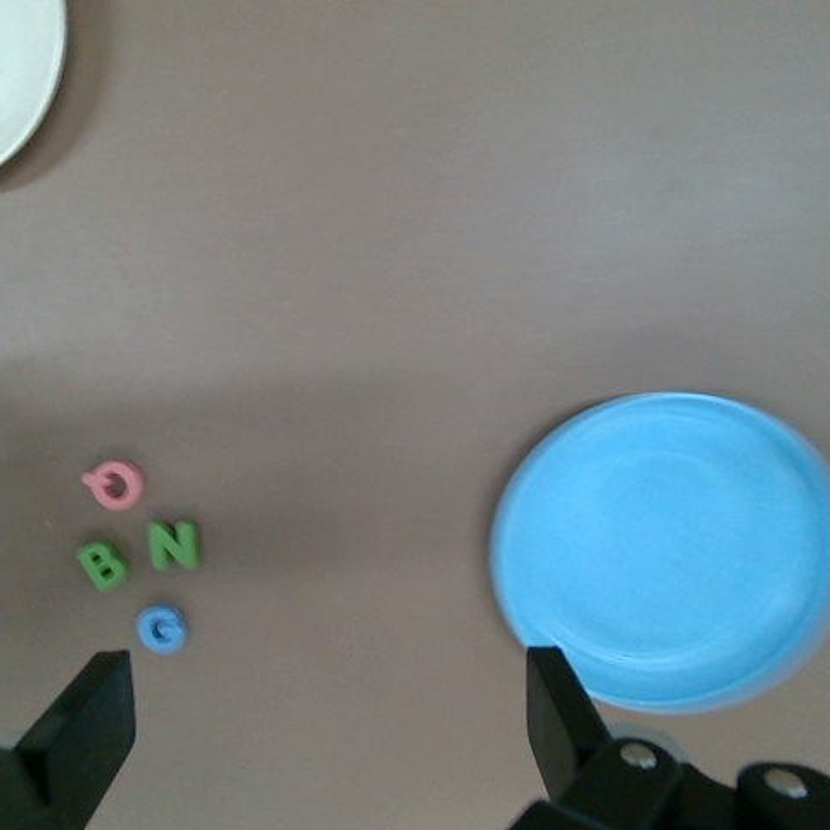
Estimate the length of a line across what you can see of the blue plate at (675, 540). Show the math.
Real size ≈ 19.6 cm
Edges: (671, 393), (671, 711)
Size in the image = 711 − 393 = 318 px
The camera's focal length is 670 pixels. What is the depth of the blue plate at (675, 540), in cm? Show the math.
Depth = focal length × real size ÷ size in the image = 670 × 19.6 ÷ 318 = 41.3 cm
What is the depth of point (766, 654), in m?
0.401
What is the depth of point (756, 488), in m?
0.398
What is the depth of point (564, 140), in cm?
38.3
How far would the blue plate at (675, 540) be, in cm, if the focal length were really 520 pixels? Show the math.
Depth = focal length × real size ÷ size in the image = 520 × 19.6 ÷ 318 = 32.1 cm
